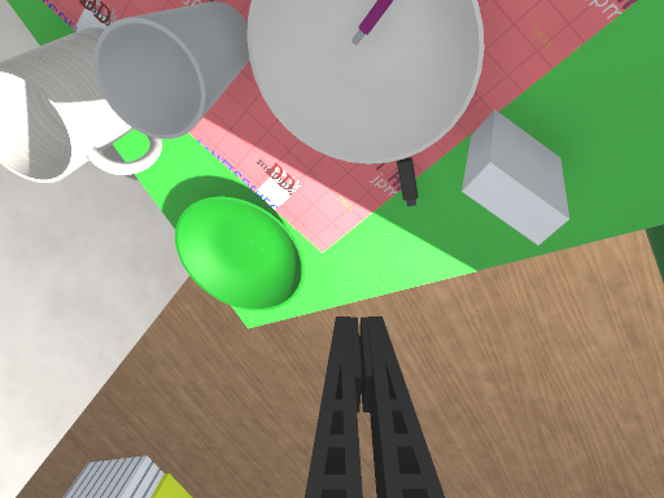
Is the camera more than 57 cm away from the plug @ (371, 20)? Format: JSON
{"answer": false}
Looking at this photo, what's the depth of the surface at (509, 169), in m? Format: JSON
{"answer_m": 0.340}
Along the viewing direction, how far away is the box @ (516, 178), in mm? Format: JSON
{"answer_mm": 337}
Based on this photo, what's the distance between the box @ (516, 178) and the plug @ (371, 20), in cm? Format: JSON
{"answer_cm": 15.0}
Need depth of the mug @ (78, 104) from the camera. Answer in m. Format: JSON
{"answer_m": 0.387}
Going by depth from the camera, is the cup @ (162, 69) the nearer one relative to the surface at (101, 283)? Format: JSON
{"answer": true}
